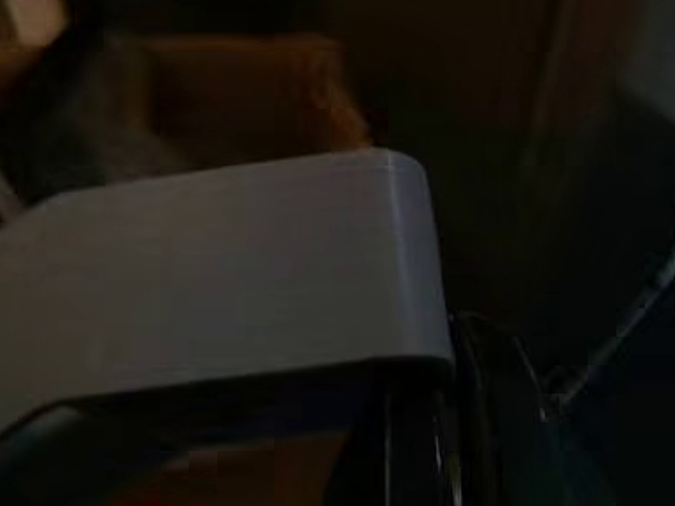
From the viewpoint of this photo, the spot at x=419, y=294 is 0.08 meters away.
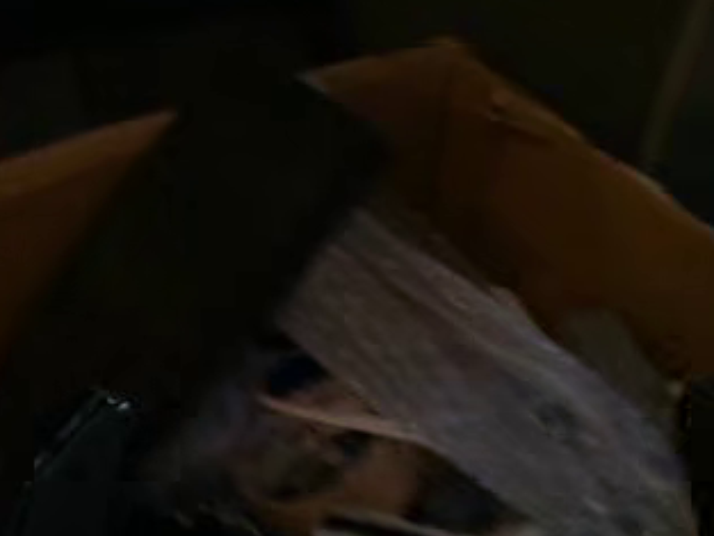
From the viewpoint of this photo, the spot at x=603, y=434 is 0.36 meters away.
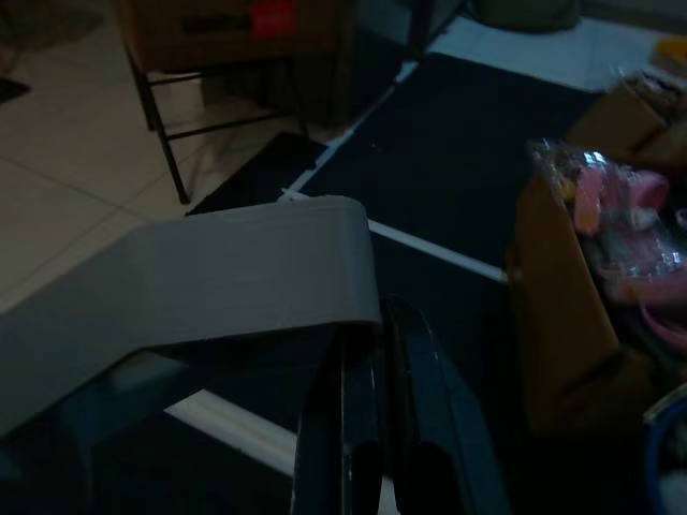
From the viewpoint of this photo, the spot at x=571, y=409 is 0.68 meters away.
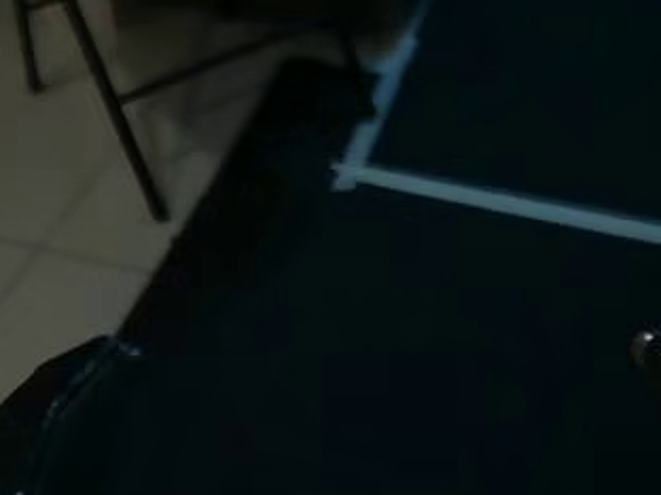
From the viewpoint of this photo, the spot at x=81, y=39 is 1.11 meters away.
